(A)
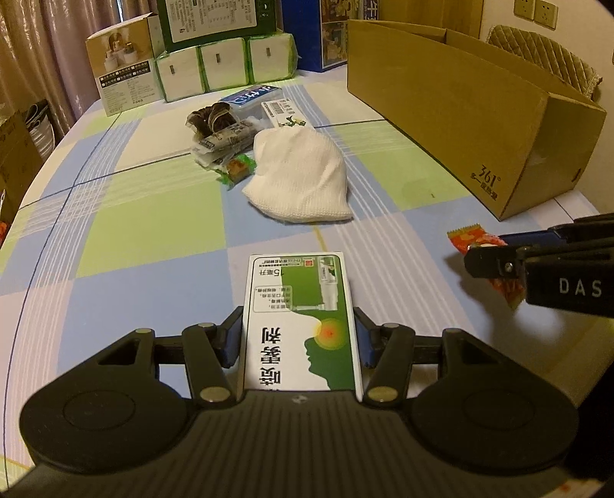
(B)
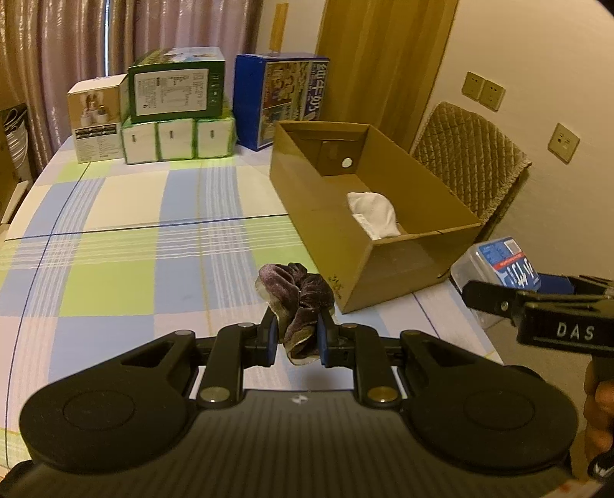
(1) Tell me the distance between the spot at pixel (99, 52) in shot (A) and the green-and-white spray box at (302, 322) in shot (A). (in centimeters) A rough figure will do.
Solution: 59cm.
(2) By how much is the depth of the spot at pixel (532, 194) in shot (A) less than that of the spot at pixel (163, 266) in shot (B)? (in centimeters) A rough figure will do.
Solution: 17cm.
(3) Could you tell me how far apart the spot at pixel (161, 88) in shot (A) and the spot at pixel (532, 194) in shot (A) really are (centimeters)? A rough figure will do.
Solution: 59cm.
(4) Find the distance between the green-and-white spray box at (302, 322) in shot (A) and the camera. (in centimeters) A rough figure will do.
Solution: 13cm.
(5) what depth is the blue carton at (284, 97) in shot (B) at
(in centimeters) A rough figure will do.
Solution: 64cm.
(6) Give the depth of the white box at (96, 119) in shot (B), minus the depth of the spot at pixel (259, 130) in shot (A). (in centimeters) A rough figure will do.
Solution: 16cm.
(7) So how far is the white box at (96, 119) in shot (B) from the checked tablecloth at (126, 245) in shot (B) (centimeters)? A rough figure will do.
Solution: 34cm.
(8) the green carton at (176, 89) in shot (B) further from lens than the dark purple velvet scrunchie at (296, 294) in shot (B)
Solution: Yes.
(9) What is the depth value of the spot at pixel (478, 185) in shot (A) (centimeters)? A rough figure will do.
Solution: 24cm.
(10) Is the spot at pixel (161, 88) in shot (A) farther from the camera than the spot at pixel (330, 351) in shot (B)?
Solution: Yes.
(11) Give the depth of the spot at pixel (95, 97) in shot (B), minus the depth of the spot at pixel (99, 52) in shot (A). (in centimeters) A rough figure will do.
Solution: 9cm.
